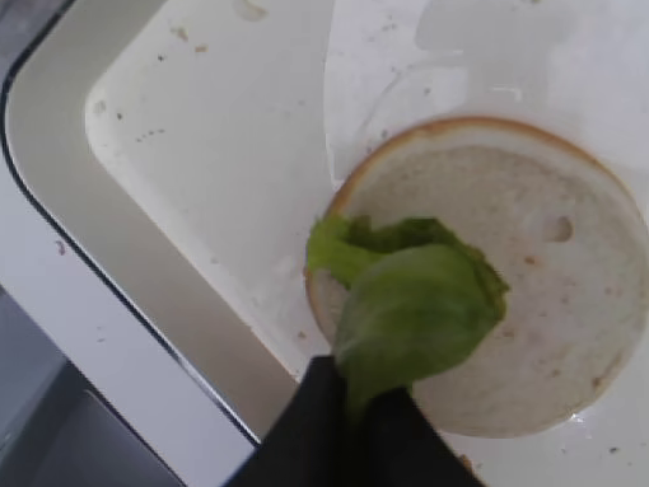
Prompt: How long would a straight line from the spot at (213, 78) to the spot at (17, 153) be? Answer in centimeters.
Response: 5.9 centimeters

Prompt: dist the spot at (592, 209) to the spot at (614, 328)? Answer in centimeters.
Response: 3.4 centimeters

Prompt: Find the distance between the spot at (17, 153) and the camera. Answer in centimeters.
Response: 18.2 centimeters

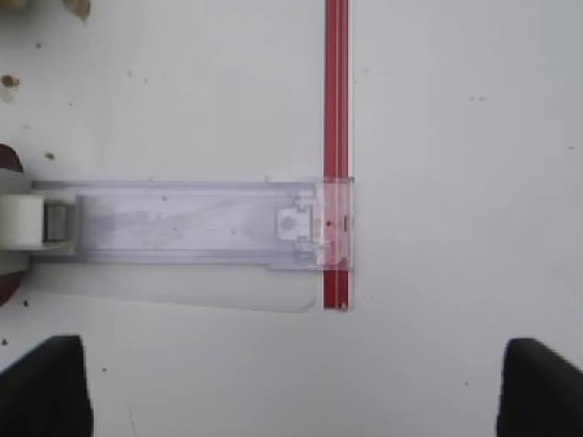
Prompt: How long would a straight line from the spot at (230, 365) to the spot at (39, 55) be? Answer in centimeters.
Response: 15.2 centimeters

Prompt: dist the spot at (449, 59) to the spot at (124, 105)? Answer in centimeters.
Response: 13.7 centimeters

Prompt: Find the distance between the spot at (449, 59) and the camera. Answer in centimeters.
Response: 26.5 centimeters

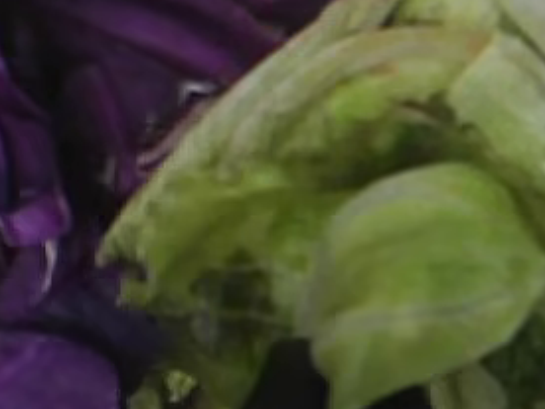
Prompt: How long would a straight line from the spot at (58, 273) to the spot at (101, 42) be? Answer in centimeters.
Response: 3.6 centimeters

Prompt: dist the spot at (129, 93) to the spot at (364, 364)? Answer in centimeters.
Response: 6.5 centimeters

Prompt: Find the distance between the spot at (364, 364) and the camera. Answer in centimeters.
Response: 10.4 centimeters

